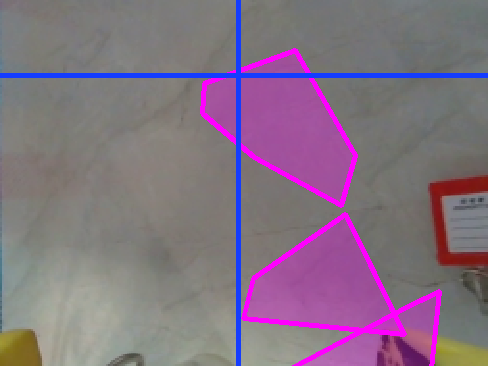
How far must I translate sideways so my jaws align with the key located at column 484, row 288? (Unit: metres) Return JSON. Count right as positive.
{"right_m": 0.15}
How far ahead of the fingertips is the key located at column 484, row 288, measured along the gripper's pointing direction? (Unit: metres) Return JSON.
{"estimate_m": 0.10}
